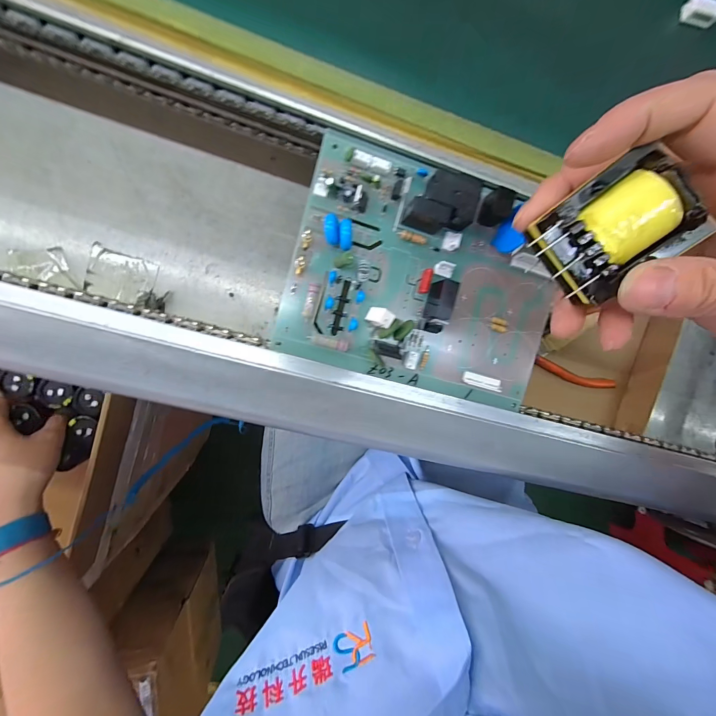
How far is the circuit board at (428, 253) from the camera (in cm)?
22.0
